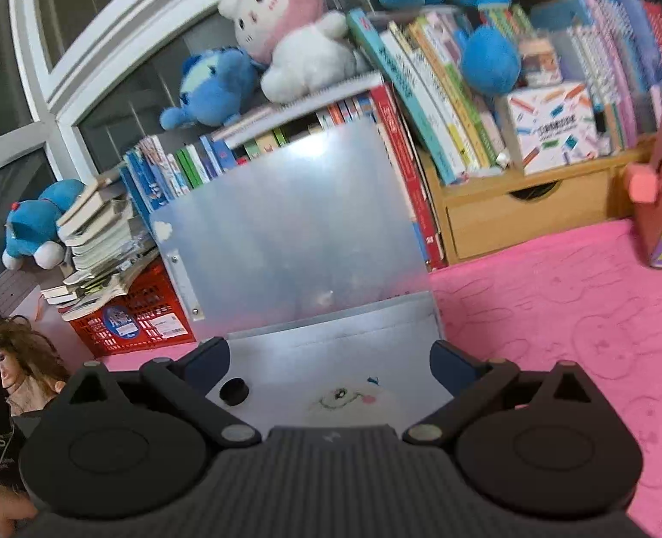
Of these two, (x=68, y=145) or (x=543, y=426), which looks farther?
(x=68, y=145)

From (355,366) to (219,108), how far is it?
1.169ft

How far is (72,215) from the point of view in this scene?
379 mm

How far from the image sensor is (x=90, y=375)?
0.219ft

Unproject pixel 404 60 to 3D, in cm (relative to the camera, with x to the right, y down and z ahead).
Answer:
(8.8, -25.1, 32.0)

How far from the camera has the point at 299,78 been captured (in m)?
0.330

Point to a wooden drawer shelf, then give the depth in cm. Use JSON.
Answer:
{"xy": [530, 214], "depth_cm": 32.1}

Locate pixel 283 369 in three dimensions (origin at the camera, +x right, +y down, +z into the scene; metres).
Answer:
(-0.051, 0.108, 0.330)

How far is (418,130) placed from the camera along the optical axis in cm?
34.6

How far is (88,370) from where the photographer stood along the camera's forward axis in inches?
2.68

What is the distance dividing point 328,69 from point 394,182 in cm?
15.4

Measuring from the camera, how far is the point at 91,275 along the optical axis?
346 millimetres

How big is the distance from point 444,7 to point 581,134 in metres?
0.229

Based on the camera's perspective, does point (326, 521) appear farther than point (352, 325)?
No

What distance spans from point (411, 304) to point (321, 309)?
0.377ft

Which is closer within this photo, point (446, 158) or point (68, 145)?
point (446, 158)

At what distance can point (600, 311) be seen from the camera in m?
0.220

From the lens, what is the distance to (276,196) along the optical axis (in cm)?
36.1
